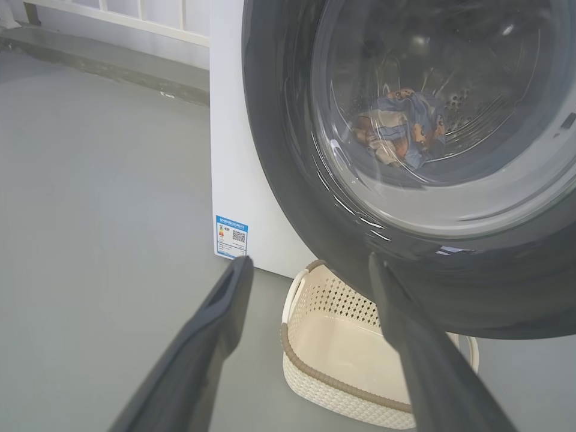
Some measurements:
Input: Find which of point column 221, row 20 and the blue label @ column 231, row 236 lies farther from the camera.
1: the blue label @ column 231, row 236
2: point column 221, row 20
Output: 1
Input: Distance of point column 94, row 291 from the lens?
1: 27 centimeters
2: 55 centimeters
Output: 2
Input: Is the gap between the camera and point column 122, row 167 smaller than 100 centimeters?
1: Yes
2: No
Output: 1
